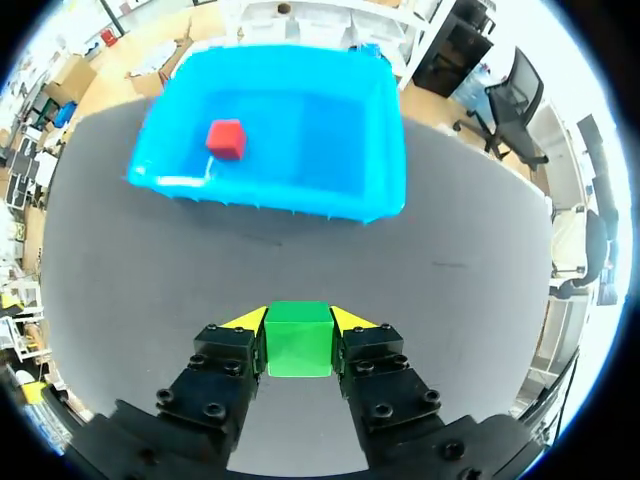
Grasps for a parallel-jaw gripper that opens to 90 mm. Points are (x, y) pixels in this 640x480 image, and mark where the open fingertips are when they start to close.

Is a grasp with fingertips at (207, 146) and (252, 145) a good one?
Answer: Yes

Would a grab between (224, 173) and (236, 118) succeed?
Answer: Yes

